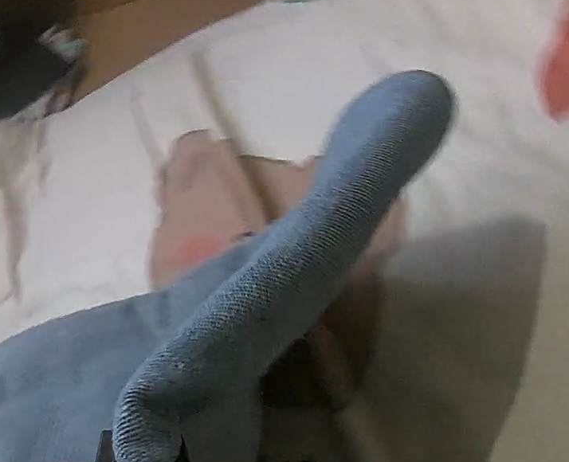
Is pixel (x=217, y=213) less than 20 cm away from where the picture was taken? (yes/no)
Answer: No.
Range to pixel (x=20, y=48) (centimeters)?
Answer: 60.5 cm.
If I'm looking through this camera, how far away is pixel (x=13, y=250) (centimeters)?
Answer: 49.7 cm.
Work out how far pixel (x=30, y=41) is from the camera's viewpoint. In centimeters, please.
Answer: 61.1 cm.
Where along the depth axis is pixel (x=118, y=9), counting from the camera (centimeters)?
Answer: 60.0 cm.
What depth does the camera see pixel (x=68, y=93) at (centimeters)?
Answer: 58.3 cm.
Guess how far pixel (x=437, y=370) is from the lens. In centimeters, please.
Answer: 26.8 cm.
